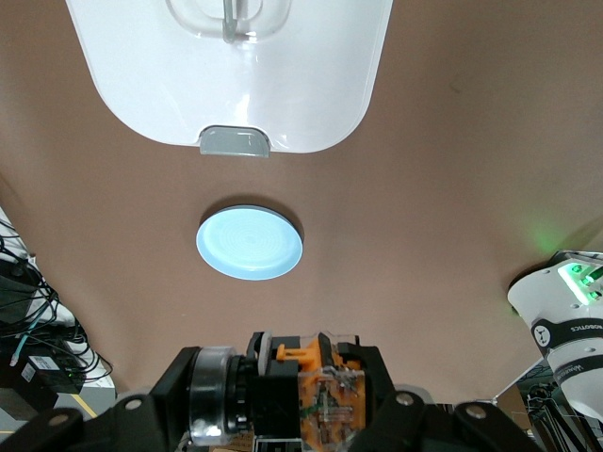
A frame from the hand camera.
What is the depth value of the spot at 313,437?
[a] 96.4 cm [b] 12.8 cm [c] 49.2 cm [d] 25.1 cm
b
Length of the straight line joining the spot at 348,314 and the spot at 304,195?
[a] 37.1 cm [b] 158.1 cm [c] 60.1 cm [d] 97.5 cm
a
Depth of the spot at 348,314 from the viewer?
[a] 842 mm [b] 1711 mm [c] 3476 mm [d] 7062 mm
a
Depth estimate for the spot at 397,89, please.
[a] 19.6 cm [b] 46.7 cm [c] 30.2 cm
b
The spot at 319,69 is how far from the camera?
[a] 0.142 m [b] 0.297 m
b
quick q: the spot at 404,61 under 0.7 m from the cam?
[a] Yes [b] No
a
